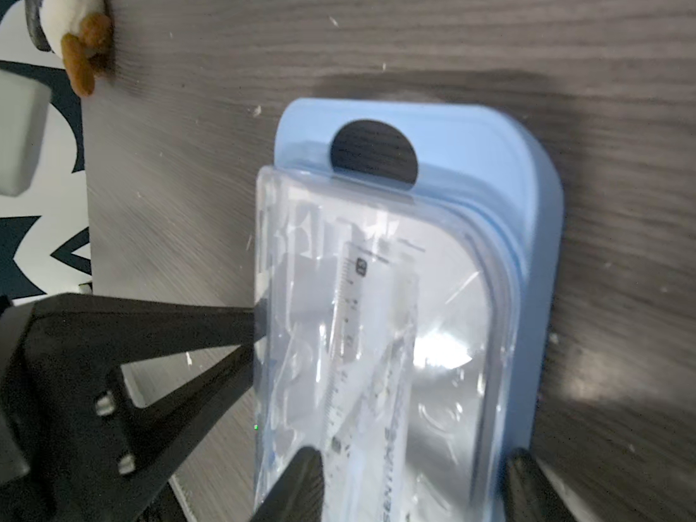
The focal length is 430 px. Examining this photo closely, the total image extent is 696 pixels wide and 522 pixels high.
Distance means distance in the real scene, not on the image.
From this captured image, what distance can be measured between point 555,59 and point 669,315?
0.054m

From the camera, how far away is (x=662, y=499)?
79 millimetres

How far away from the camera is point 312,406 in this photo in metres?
0.135

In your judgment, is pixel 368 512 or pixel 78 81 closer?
pixel 368 512

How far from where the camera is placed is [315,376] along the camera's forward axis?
0.436 ft

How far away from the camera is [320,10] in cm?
14.4

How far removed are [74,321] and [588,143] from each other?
0.511 ft

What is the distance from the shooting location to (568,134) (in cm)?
8.2

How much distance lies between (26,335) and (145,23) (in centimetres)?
25.4

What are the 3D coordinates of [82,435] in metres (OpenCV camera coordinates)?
(-0.075, 0.047, 0.144)

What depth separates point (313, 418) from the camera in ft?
0.446

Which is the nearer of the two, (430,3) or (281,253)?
(430,3)

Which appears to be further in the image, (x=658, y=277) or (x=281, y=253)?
(x=281, y=253)

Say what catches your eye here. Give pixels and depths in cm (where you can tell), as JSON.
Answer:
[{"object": "clear cover", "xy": [447, 341]}, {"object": "blue tray", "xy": [528, 249], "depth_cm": 8.0}, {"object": "clear ruler", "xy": [365, 329]}]

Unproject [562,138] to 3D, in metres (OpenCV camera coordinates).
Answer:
(0.046, -0.025, 0.083)

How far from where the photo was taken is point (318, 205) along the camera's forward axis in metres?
0.118

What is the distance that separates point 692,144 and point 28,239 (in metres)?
0.692

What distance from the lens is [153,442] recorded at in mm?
162
